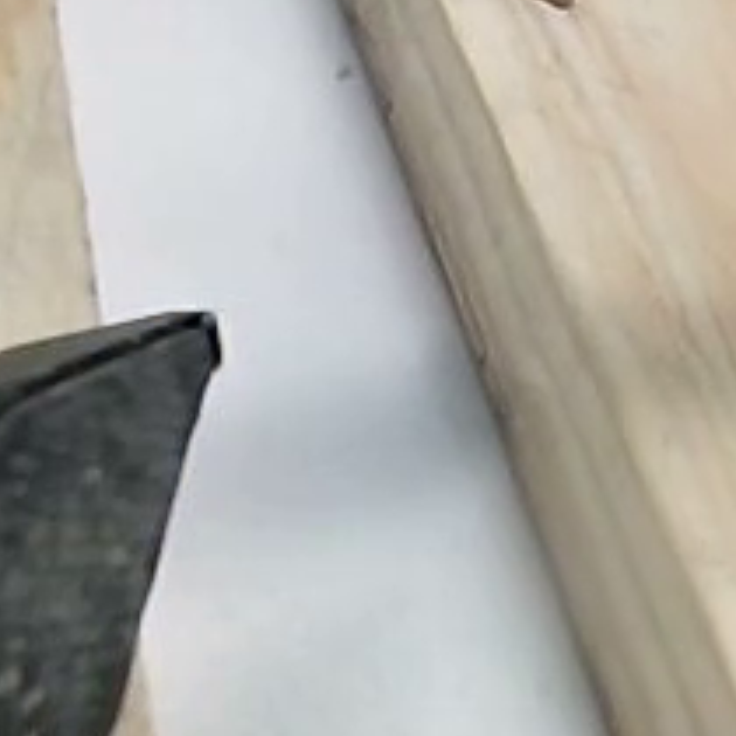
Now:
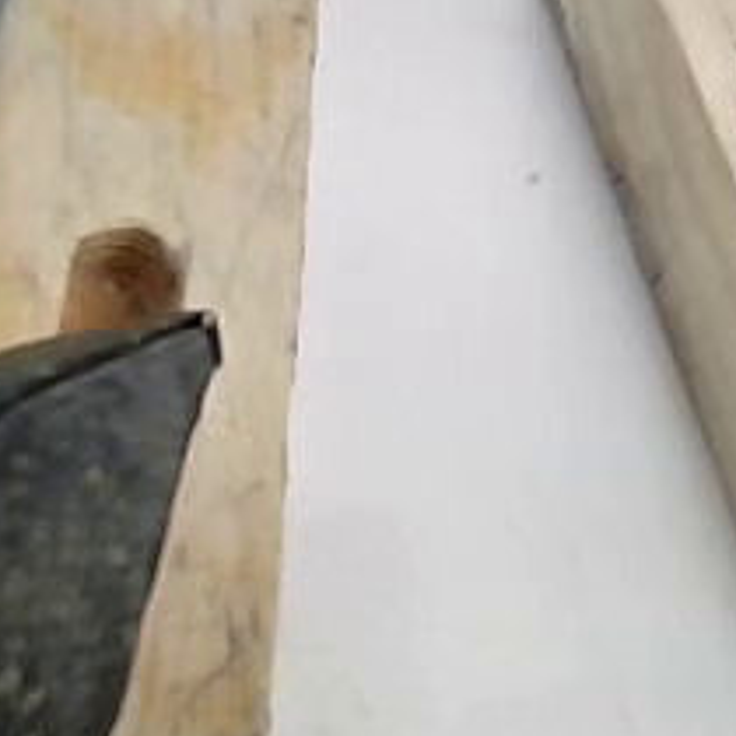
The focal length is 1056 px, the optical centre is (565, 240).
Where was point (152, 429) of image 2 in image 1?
on the gripper
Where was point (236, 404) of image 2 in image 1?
hidden
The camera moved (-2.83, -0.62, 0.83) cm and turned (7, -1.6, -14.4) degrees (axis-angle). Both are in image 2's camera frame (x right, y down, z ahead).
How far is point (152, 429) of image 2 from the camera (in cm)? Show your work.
Same point in image 1: it moves with the camera, so can't triangulate
Depth by eye ≈ 8.3 cm
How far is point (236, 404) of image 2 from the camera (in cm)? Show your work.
Same point in image 1: hidden, so can't triangulate
Depth by eye ≈ 11.6 cm
